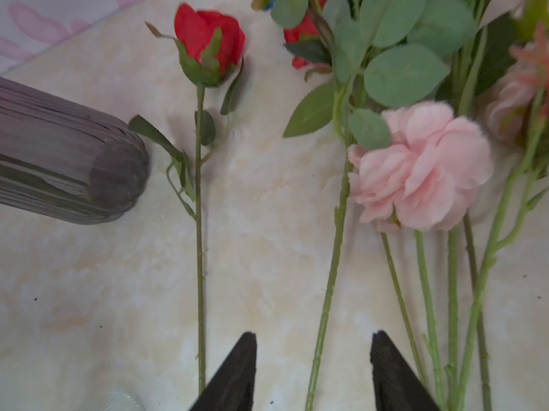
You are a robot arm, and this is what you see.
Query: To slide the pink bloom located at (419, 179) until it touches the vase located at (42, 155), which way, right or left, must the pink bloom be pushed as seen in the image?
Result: left
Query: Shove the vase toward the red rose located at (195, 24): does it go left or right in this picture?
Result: right
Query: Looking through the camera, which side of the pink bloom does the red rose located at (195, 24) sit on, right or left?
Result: left
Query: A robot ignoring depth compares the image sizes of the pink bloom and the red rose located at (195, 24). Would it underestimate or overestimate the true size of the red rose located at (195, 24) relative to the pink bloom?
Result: underestimate
